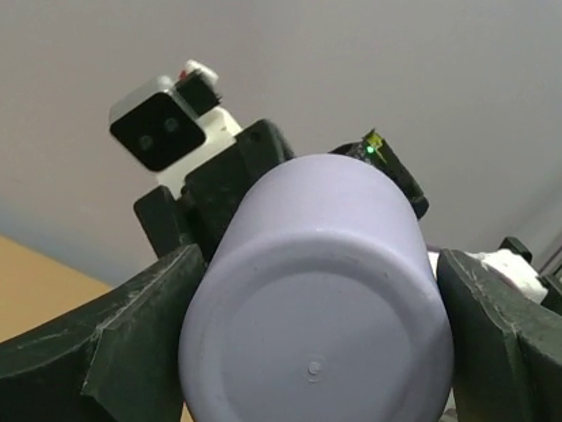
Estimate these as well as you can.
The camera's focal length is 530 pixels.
**Question:** Tell me how far into the scene the surface at (269,194) sits, measured from the camera. Give it in cm.
**Answer:** 13.6cm

**Question:** Say the depth of the surface at (35,381). Give it in cm.
**Answer:** 7.1cm

**Question:** How much distance separates the camera from the surface at (277,159)? Give it in cm.
**Answer:** 27.9cm

**Question:** Pick the farther one: the surface at (300,117) or the surface at (494,390).
**Answer:** The surface at (300,117)

**Question:** depth from camera for the surface at (363,248)
Give it in cm.
**Answer:** 10.2cm

**Question:** the depth at the surface at (505,288)? Give it in cm.
**Answer:** 10.5cm

**Question:** How far is the surface at (277,159) to the surface at (269,194)? Give it in cm.
**Answer:** 14.5cm

